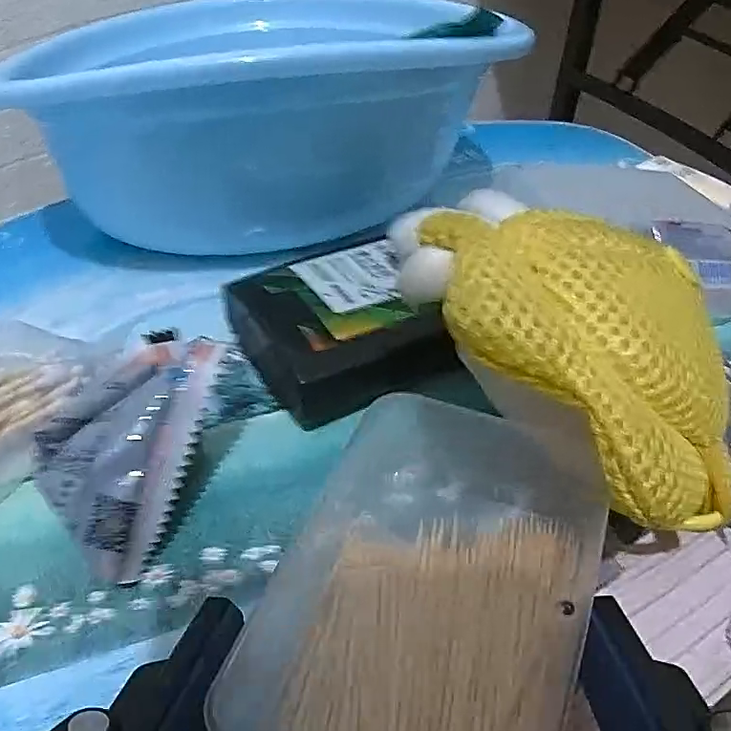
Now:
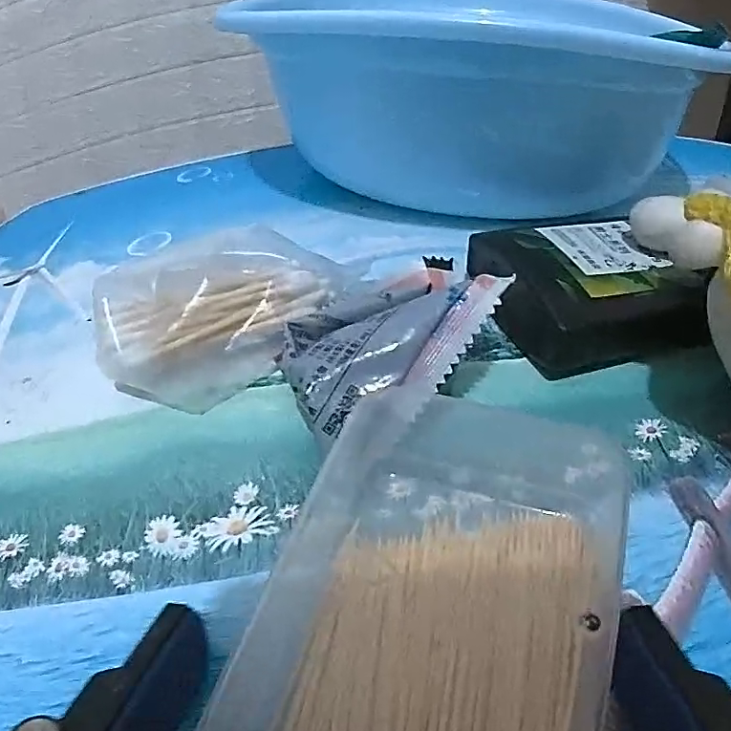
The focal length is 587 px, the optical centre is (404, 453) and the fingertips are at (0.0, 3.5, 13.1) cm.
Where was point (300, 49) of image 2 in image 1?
[58, 114]
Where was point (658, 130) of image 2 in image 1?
[437, 131]
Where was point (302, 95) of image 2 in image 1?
[70, 157]
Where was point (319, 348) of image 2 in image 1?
[62, 459]
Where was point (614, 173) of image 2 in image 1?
[393, 182]
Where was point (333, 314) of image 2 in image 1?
[75, 412]
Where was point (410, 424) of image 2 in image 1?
[160, 509]
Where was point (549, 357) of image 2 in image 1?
[299, 410]
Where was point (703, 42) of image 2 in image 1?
[475, 32]
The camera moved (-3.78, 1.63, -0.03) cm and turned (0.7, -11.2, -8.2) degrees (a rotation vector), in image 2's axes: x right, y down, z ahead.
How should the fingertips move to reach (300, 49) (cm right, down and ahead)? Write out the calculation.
In image 1: (58, 114)
Lens distortion: too large to triangulate
Estimated depth ≈ 17.6 cm
Right of the camera ≈ -3.8 cm
Down from the camera ≈ -14.9 cm
From the fingertips = (right, down, depth) - fingertips = (-3.8, -14.9, 17.6) - (0.0, 3.5, 13.1) = (-3.8, -18.4, 4.5) cm
Between the fingers? no
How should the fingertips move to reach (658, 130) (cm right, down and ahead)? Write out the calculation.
In image 1: (437, 131)
Lens distortion: too large to triangulate
Estimated depth ≈ 20.7 cm
Right of the camera ≈ 10.9 cm
Down from the camera ≈ -13.9 cm
From the fingertips = (right, down, depth) - fingertips = (10.9, -13.9, 20.7) - (0.0, 3.5, 13.1) = (10.9, -17.4, 7.6) cm
Between the fingers? no
